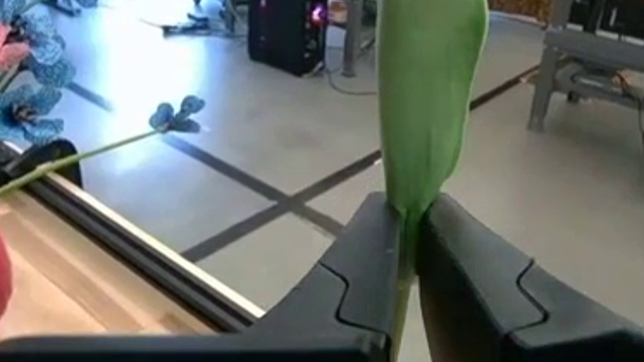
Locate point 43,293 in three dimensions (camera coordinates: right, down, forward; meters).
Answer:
(-0.232, 0.093, 0.497)

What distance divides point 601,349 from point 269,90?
313.4 centimetres

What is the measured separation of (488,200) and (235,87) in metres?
1.579

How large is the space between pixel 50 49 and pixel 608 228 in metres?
2.211

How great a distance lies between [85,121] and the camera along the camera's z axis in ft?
8.754

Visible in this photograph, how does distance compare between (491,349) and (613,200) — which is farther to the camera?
(613,200)

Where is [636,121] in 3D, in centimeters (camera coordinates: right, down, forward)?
(172.9, -32.3, 292.3)

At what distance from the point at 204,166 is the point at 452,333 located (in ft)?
7.740

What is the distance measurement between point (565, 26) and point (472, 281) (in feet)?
9.423

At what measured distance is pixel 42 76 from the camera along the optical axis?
0.228 m

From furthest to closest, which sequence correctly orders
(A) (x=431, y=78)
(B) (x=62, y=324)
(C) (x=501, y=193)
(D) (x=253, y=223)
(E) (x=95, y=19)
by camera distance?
1. (E) (x=95, y=19)
2. (C) (x=501, y=193)
3. (D) (x=253, y=223)
4. (B) (x=62, y=324)
5. (A) (x=431, y=78)

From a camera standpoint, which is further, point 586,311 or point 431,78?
point 431,78

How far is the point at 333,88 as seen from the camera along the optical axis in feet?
10.449

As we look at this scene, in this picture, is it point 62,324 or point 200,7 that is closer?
point 62,324

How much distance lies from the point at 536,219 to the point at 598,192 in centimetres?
40.7

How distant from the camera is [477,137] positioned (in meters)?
2.697

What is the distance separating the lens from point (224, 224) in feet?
6.644

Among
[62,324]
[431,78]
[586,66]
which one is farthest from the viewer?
[586,66]

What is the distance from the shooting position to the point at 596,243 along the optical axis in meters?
1.993

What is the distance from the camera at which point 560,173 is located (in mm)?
2417

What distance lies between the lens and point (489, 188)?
230.4 cm

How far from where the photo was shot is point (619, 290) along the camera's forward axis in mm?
1781

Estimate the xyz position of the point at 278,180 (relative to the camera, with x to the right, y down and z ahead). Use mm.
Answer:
(-171, -9, 2302)
